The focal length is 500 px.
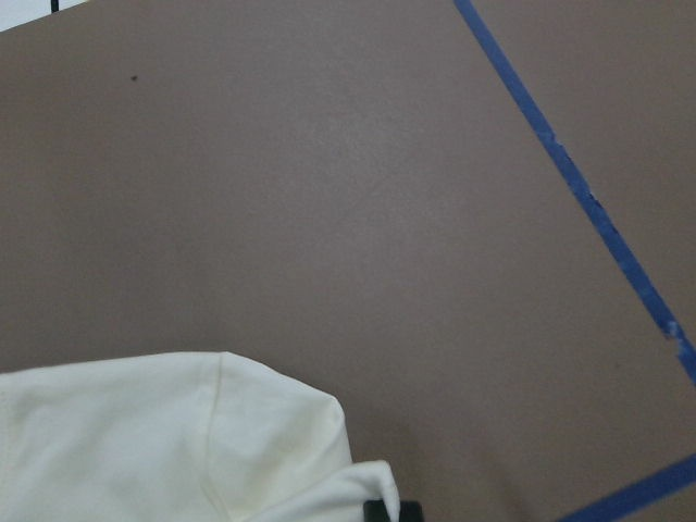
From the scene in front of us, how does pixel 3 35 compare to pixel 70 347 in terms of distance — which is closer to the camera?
pixel 70 347

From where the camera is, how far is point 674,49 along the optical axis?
305mm

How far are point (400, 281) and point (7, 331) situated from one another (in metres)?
0.213

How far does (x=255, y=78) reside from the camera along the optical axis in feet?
1.037

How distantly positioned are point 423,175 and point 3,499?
269 millimetres

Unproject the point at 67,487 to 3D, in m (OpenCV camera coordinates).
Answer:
(-0.136, 0.110, 0.241)

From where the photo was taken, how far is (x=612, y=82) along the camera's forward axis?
0.982 ft

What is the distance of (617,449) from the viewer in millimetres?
232

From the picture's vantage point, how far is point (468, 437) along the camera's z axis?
0.779ft

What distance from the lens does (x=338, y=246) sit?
0.274m

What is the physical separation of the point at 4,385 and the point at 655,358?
329mm

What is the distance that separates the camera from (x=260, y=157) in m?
0.297

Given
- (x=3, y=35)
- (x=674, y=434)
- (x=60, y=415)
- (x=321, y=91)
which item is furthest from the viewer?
(x=3, y=35)

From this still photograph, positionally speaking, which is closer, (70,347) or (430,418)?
(430,418)

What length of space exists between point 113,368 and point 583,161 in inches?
10.93

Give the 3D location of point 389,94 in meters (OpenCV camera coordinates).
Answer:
(0.025, -0.101, 0.306)

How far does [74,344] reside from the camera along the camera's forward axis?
0.872ft

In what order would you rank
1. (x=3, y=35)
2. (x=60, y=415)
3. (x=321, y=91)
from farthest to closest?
(x=3, y=35) > (x=321, y=91) > (x=60, y=415)

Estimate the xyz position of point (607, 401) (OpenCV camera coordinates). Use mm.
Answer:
(123, 68, 239)

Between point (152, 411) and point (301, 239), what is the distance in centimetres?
11.6

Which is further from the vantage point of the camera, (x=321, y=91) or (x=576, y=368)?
(x=321, y=91)

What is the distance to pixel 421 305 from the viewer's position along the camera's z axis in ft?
0.855

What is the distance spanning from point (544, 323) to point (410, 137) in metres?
0.128
